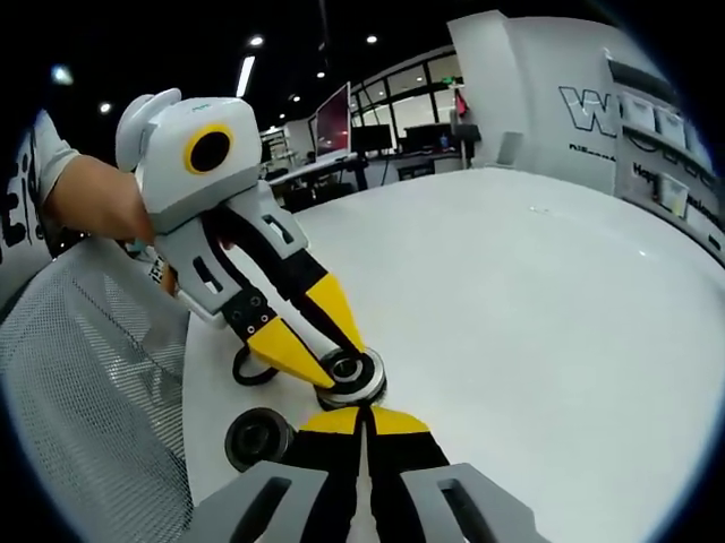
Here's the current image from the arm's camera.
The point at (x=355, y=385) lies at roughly 12.2cm from the camera.
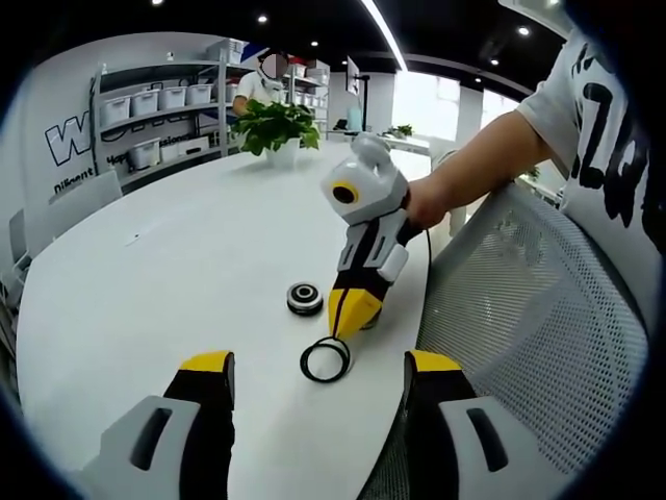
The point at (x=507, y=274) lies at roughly 18.7cm from the camera.
